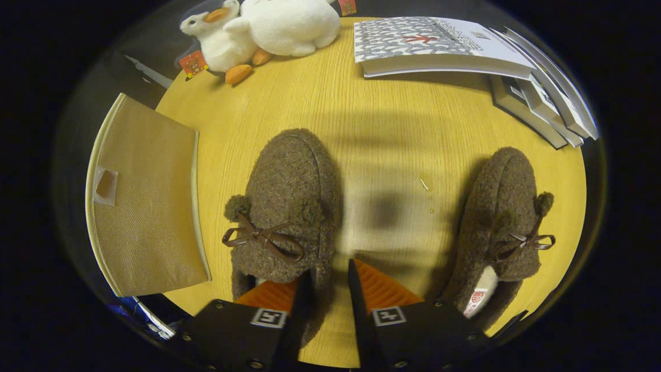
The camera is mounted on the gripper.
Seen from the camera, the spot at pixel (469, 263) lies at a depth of 106 mm.
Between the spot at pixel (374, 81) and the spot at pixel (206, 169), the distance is 277 mm.
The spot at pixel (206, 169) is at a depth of 236 mm.
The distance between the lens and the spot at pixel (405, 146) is 188 mm.
